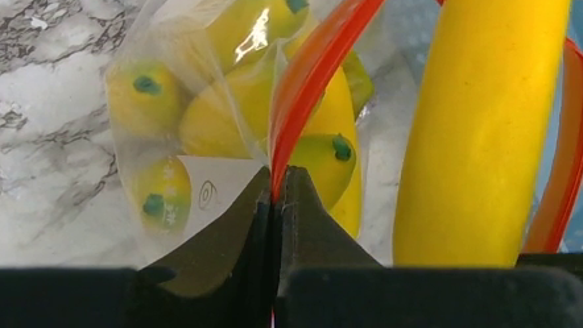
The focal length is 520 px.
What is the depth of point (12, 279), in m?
0.033
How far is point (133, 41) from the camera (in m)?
0.312
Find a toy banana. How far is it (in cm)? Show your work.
Location: (478, 136)
Endpoints: (428, 59), (554, 87)
Span in the image = √((554 − 428)² + (87 − 59)²) = 129 px
True span ≈ 3.4 cm
Depth = focal length × true span ÷ span in the image = 520 × 3.4 ÷ 129 = 13.7 cm
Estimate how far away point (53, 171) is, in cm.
30.1
